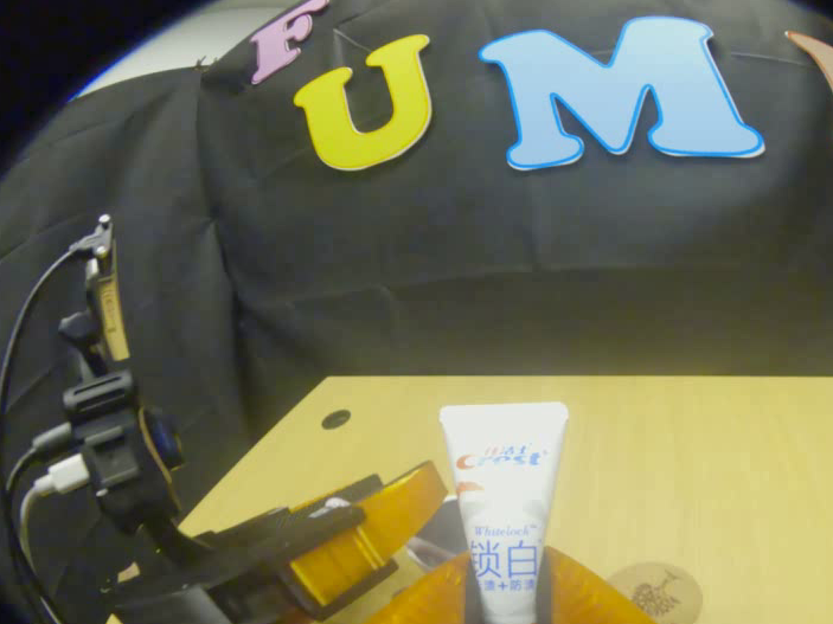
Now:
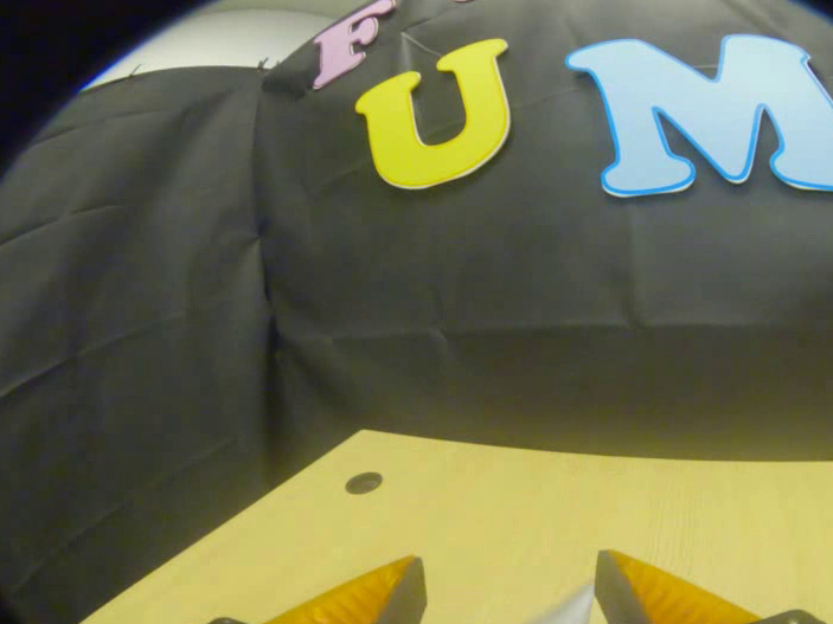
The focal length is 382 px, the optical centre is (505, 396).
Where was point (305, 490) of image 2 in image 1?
[286, 434]
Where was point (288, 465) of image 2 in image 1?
[264, 422]
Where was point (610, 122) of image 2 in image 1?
[515, 107]
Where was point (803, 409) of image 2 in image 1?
[688, 334]
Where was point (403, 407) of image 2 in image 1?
[359, 355]
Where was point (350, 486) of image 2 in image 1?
[325, 423]
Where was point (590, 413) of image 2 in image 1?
[512, 345]
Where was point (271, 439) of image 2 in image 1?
[247, 399]
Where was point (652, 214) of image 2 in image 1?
[549, 183]
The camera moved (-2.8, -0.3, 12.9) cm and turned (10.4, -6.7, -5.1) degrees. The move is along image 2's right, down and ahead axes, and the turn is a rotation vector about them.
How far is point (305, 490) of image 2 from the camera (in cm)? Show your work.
In image 1: (286, 434)
Lens distortion: too large to triangulate
Depth ≈ 49.4 cm
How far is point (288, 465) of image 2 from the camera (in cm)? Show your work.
In image 1: (264, 422)
Lens distortion: too large to triangulate
Depth ≈ 93.7 cm
